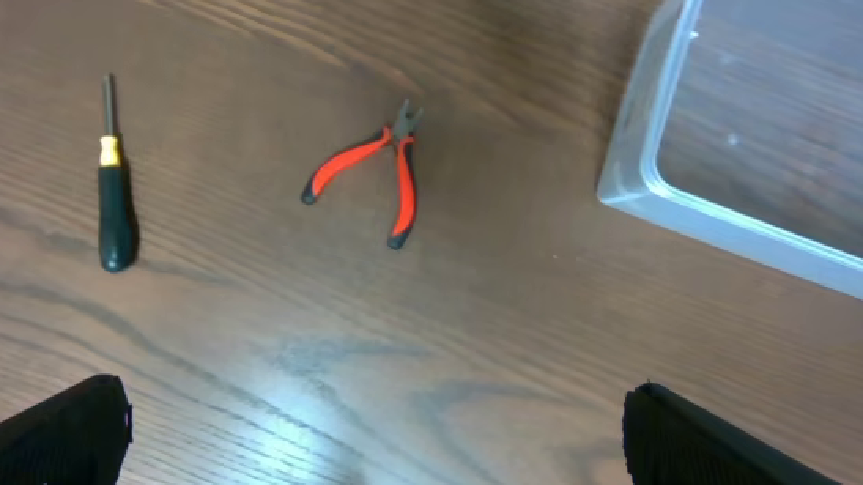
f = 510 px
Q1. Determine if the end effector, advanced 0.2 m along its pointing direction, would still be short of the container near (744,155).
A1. yes

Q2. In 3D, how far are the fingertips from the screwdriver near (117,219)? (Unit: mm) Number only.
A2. 326

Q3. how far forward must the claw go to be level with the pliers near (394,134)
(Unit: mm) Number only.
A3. 299

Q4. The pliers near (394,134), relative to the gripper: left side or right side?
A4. right

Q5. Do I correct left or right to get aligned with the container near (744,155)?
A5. right

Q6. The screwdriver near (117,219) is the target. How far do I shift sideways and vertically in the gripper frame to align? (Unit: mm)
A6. left by 185, then down by 82

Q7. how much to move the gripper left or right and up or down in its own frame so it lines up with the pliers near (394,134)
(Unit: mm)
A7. right by 12, then down by 33

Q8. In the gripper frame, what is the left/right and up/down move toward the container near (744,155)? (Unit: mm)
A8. right by 275, then down by 46

